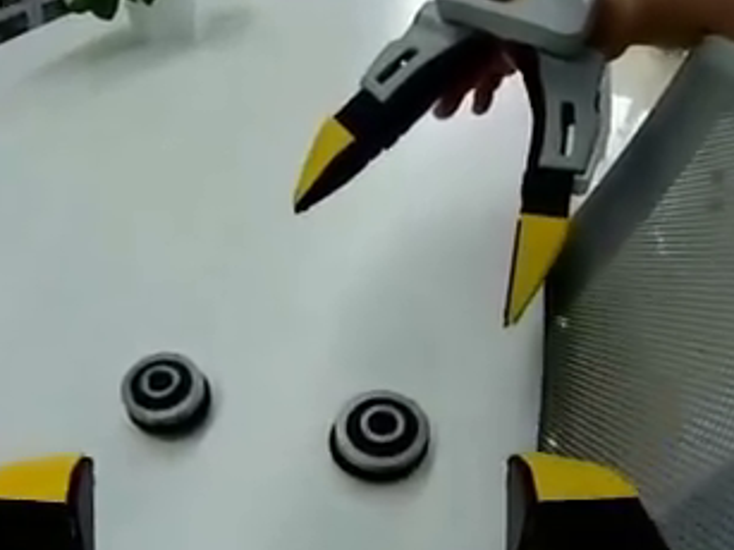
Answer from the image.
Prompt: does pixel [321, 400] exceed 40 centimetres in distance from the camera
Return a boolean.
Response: False

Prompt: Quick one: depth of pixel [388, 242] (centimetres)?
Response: 34.5

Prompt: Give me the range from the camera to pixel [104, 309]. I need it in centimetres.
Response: 28.4

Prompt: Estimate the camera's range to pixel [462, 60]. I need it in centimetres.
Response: 24.2

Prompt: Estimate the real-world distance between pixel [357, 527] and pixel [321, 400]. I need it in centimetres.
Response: 6.9

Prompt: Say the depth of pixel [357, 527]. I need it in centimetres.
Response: 19.7

